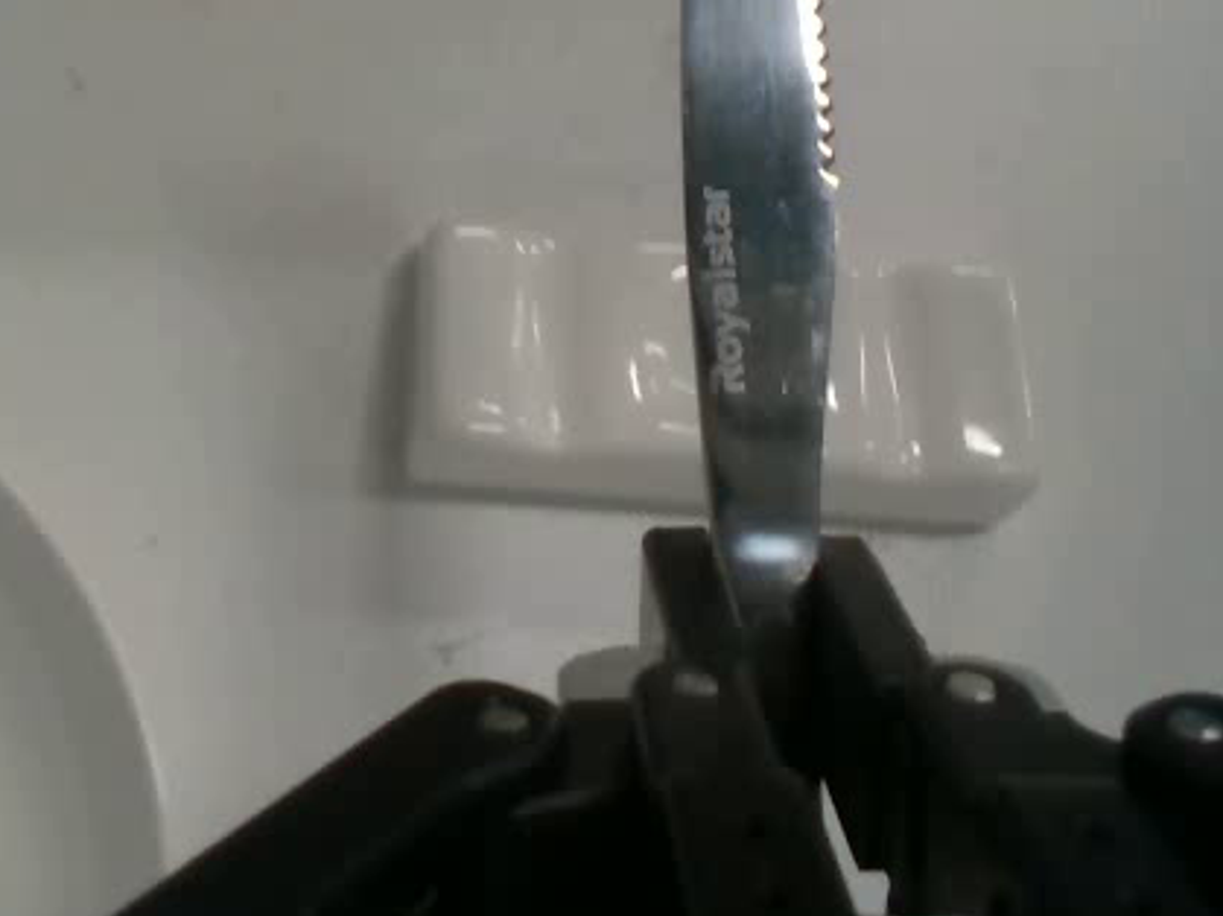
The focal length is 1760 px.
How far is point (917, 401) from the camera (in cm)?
29.4
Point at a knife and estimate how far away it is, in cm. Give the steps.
Pixel: (751, 170)
Edges: (683, 171), (829, 167)
Size in the image = sqrt((829 - 683)**2 + (171 - 167)**2) = 146 px
Physical size ~ 1.4 cm
Distance = focal length * physical size / size in the image = 1760 * 1.4 / 146 = 16.9 cm
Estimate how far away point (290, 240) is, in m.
0.310
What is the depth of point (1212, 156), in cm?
33.7
